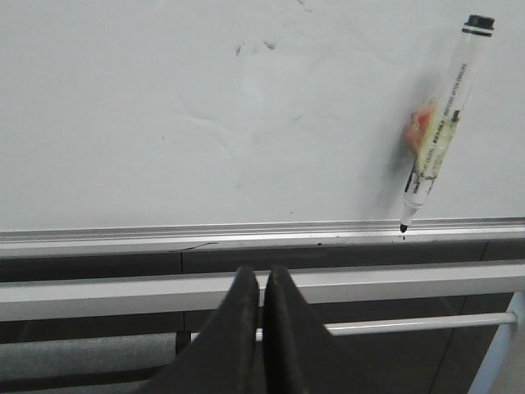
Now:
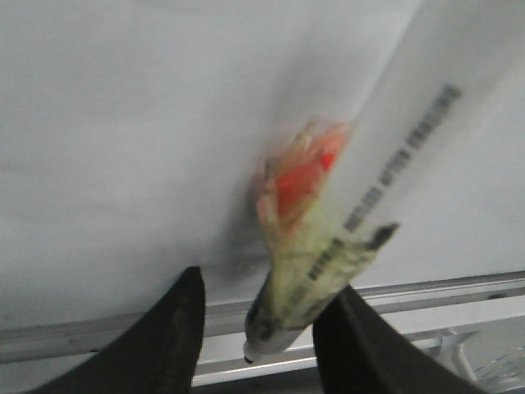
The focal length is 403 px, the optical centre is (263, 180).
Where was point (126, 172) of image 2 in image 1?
[364, 120]
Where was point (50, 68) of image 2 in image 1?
[358, 79]
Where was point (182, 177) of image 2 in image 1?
[381, 123]
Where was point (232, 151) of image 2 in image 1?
[399, 111]
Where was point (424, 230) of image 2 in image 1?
[477, 168]
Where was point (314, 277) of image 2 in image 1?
[435, 142]
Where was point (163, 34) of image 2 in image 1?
[387, 69]
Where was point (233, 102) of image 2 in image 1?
[402, 91]
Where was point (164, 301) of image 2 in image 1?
on the gripper
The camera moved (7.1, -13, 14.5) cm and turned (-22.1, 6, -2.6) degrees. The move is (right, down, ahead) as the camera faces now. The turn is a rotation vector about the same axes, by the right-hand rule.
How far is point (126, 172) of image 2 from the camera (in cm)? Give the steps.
Same point in image 1: (364, 120)
Lens distortion: small
With the camera's turn undone = (364, 120) rotated by (22.1, -6, 2.6) degrees = (338, -50)
Parallax in y = -50 - 172 = -222 px
Pixels from centre = -50 - 180 = -230 px
Depth = (focal length × move down - pixels from centre × move ahead) / parallax = (403 × (-13) - (-230) × 14.5) / (-222) = (-5239 - (-3335)) / (-222) = -1904 / (-222) = 8.6 cm
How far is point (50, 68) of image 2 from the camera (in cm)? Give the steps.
Same point in image 1: (358, 79)
Lens distortion: small
With the camera's turn undone = (358, 79) rotated by (22.1, -6, 2.6) degrees = (337, -105)
Parallax in x = 337 - 50 = 287 px
Pixels from centre = 337 - 263 = 74 px
Depth = (focal length × move right - pixels from centre × move ahead) / parallax = (403 × 7.1 - 74 × 14.5) / 287 = (2861.3 - 1073) / 287 = 1788.3 / 287 = 6.2 cm
